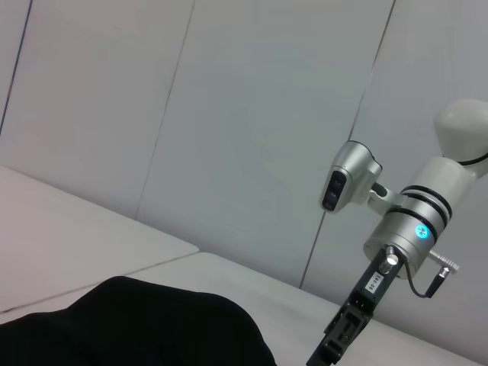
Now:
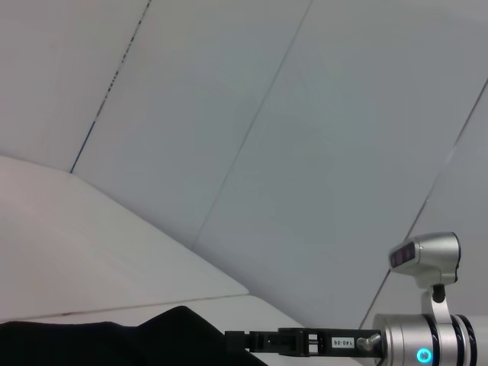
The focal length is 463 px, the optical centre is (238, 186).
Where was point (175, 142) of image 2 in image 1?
[97, 112]
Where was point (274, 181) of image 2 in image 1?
[206, 136]
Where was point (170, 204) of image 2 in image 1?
[104, 177]
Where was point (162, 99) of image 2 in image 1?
[73, 68]
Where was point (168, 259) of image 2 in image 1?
[112, 233]
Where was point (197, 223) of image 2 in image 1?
[136, 192]
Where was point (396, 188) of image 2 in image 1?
[323, 123]
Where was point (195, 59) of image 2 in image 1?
[100, 20]
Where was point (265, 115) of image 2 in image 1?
[185, 70]
